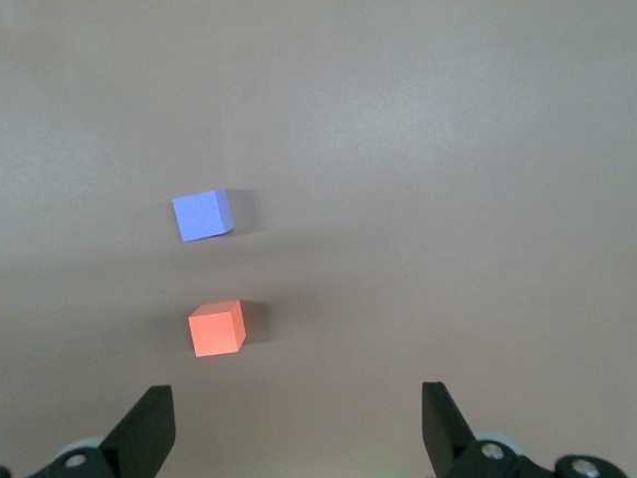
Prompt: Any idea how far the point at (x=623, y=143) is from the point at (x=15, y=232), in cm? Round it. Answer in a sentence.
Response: The real-world distance between the point at (x=623, y=143) and the point at (x=15, y=232) is approximately 92cm.

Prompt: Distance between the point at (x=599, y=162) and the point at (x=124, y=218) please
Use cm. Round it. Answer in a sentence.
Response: The estimated distance from the point at (x=124, y=218) to the point at (x=599, y=162) is 71cm.

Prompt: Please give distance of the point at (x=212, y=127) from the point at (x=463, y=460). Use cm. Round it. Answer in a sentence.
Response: The direct distance between the point at (x=212, y=127) and the point at (x=463, y=460) works out to 59cm.

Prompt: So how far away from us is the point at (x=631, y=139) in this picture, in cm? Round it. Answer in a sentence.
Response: The point at (x=631, y=139) has a depth from the camera of 60cm.

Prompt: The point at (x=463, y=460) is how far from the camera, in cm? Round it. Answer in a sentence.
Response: Seen from the camera, the point at (x=463, y=460) lies at a depth of 11cm.

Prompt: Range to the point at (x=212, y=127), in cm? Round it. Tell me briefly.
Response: The depth at the point at (x=212, y=127) is 62cm.

